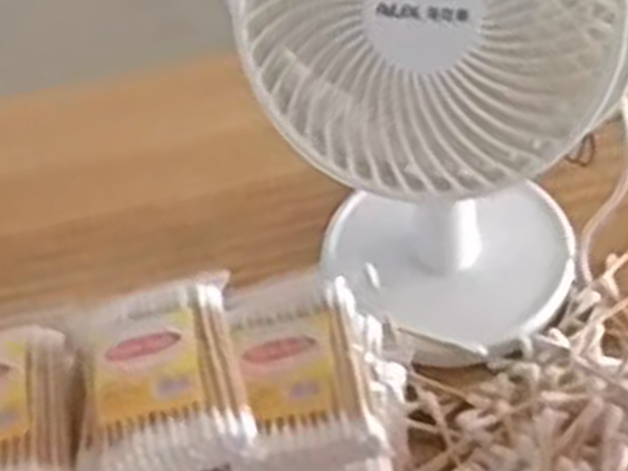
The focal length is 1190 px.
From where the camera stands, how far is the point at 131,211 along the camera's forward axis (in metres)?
0.611

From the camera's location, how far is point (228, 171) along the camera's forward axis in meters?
0.614

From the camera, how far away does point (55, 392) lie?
0.451 metres

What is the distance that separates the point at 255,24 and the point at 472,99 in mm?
84

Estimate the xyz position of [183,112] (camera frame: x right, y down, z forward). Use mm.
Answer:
(-72, -68, 651)

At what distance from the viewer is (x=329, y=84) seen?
1.431 feet

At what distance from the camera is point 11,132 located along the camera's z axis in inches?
26.02

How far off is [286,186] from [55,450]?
0.679 ft

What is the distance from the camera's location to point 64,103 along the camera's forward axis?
2.219ft

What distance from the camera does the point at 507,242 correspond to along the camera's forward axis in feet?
1.802

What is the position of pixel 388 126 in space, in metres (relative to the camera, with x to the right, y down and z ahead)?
(0.027, -0.040, 0.436)

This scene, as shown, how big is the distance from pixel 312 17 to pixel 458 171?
0.078 meters

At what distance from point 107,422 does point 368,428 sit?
3.63 inches

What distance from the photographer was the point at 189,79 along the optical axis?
67.1 cm

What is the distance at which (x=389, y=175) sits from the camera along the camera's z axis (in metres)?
0.443

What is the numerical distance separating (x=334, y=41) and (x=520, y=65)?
0.222ft

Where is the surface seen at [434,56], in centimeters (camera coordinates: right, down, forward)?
(4.3, -6.4, 42.3)
